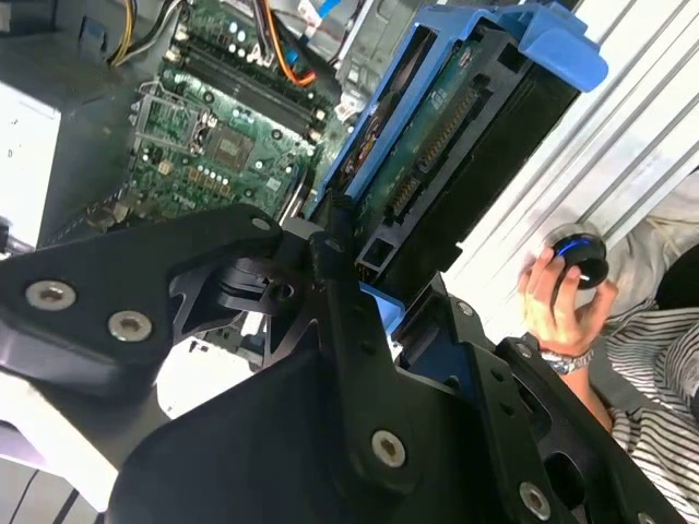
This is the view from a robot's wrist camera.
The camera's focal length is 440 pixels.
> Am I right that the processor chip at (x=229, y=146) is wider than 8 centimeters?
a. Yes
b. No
b
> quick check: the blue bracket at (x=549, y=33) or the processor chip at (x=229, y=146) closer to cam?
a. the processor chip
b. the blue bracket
b
